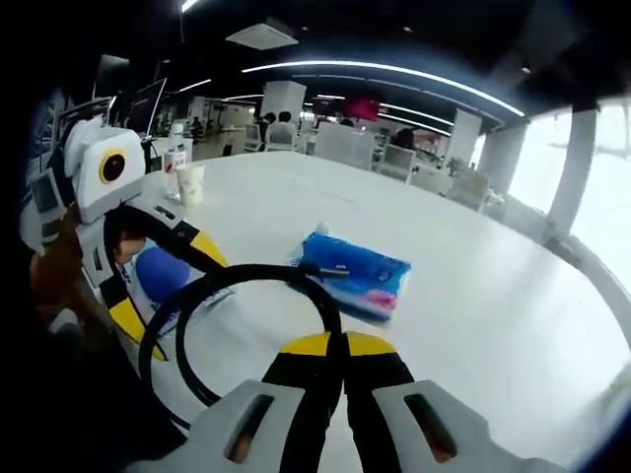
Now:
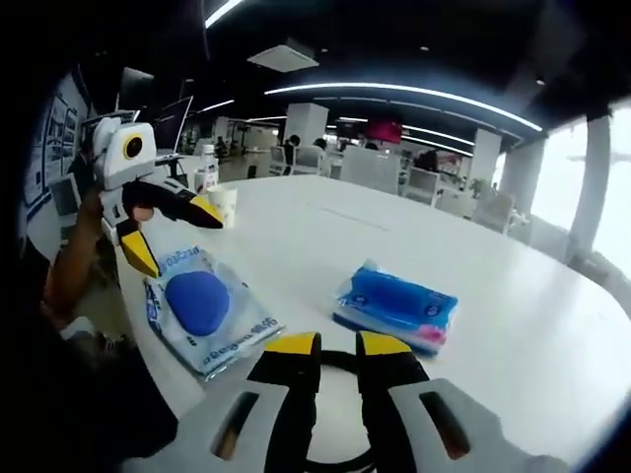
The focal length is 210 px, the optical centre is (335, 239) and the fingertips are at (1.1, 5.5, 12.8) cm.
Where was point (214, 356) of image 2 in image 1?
[171, 319]
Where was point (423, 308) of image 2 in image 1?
[374, 273]
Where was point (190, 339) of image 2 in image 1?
[153, 306]
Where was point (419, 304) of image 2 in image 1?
[370, 268]
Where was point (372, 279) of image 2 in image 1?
[323, 243]
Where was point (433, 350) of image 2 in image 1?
[384, 316]
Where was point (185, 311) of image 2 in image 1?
[152, 284]
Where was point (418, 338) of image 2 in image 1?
[367, 303]
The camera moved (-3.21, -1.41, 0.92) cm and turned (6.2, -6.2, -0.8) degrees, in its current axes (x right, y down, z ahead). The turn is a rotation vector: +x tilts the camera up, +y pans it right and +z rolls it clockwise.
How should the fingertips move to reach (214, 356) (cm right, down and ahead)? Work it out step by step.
Match in image 1: (171, 319)
Lens distortion: too large to triangulate
Depth by eye ≈ 13.7 cm
Right of the camera ≈ -10.4 cm
Down from the camera ≈ 10.0 cm
Offset = (right, down, depth) - fingertips = (-10.4, 10.0, 13.7) - (1.1, 5.5, 12.8) = (-11.5, 4.5, 0.9) cm
Between the fingers? no
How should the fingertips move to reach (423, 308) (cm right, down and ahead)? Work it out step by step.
Match in image 1: (374, 273)
Lens distortion: too large to triangulate
Depth by eye ≈ 21.5 cm
Right of the camera ≈ 10.0 cm
Down from the camera ≈ 7.9 cm
Offset = (right, down, depth) - fingertips = (10.0, 7.9, 21.5) - (1.1, 5.5, 12.8) = (8.9, 2.4, 8.7) cm
Between the fingers? no
